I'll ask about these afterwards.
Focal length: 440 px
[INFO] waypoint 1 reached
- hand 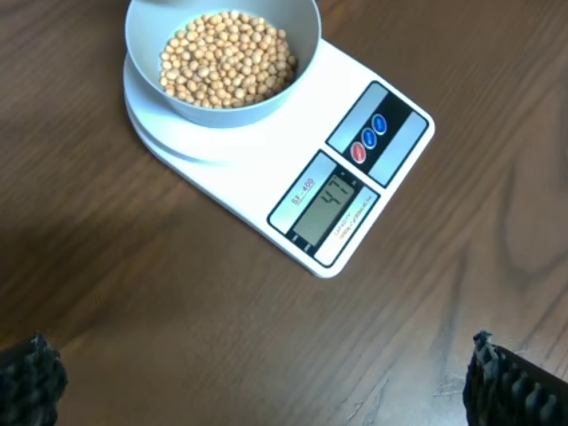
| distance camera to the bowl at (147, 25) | 28.1 centimeters |
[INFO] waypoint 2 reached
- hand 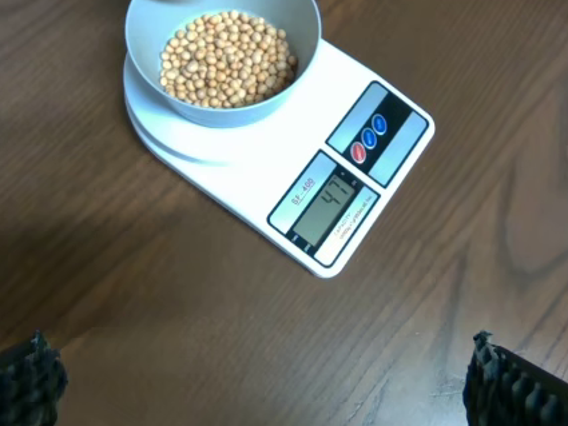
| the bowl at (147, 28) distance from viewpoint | 28.1 centimeters |
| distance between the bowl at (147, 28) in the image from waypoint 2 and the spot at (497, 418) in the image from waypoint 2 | 28.5 centimeters |
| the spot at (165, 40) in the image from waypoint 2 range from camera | 30.2 centimeters |
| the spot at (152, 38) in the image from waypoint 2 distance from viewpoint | 28.9 centimeters |
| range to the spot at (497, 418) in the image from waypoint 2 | 8.8 centimeters |
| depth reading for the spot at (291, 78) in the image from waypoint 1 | 29.5 centimeters |
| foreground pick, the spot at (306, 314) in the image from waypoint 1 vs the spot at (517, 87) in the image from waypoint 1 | the spot at (306, 314) in the image from waypoint 1 |
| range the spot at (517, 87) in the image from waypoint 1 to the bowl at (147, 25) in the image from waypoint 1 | 30.2 centimeters |
